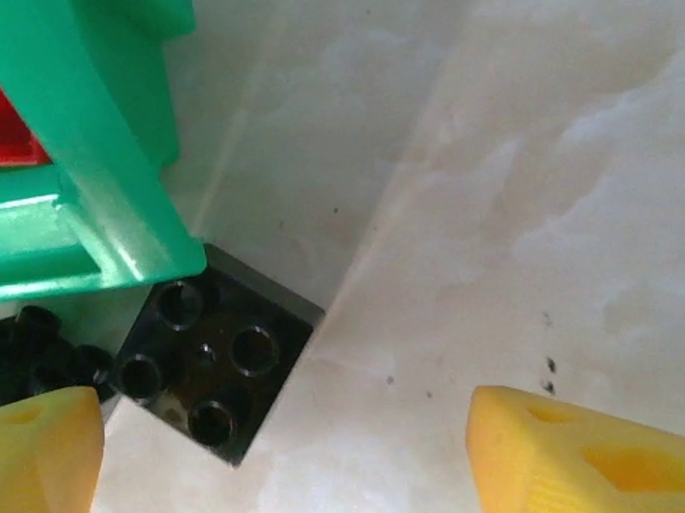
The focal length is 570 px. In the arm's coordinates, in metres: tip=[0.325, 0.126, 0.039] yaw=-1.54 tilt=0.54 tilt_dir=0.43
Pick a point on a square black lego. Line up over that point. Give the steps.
Square black lego: at (211, 361)
Going straight down, the gripper lands at: (316, 371)
Error right in the picture ≈ -0.016 m
Error up in the picture ≈ 0.005 m
Picture right, in the arm's axes = (cos(yaw), sin(yaw)) = (cos(-1.54), sin(-1.54)) = (0.031, -1.000)
Picture up, in the arm's axes = (-sin(yaw), cos(yaw)) = (1.000, 0.031)
Move = error right × picture right + error up × picture up = -0.016 × (0.031, -1.000) + 0.005 × (1.000, 0.031) = (0.005, 0.016) m
Target = tip + move = (0.325, 0.126) + (0.005, 0.016) = (0.330, 0.142) m
Length of the move = √(0.005² + 0.016²) = 0.017 m
Lined up before moving (within 0.02 m)? 0.017 < 0.02, so yes
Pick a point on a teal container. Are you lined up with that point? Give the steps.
Teal container: at (89, 118)
Going straight down, the gripper lands at: (316, 371)
Error right in the picture ≈ -0.019 m
Error up in the picture ≈ 0.045 m
Picture right, in the arm's axes = (cos(yaw), sin(yaw)) = (cos(-1.54), sin(-1.54)) = (0.031, -1.000)
Picture up, in the arm's axes = (-sin(yaw), cos(yaw)) = (1.000, 0.031)
Move = error right × picture right + error up × picture up = -0.019 × (0.031, -1.000) + 0.045 × (1.000, 0.031) = (0.044, 0.020) m
Target = tip + move = (0.325, 0.126) + (0.044, 0.020) = (0.369, 0.146) m
Length of the move = √(0.044² + 0.020²) = 0.048 m
Lined up (within 0.02 m)? 0.048 ≥ 0.02, so no
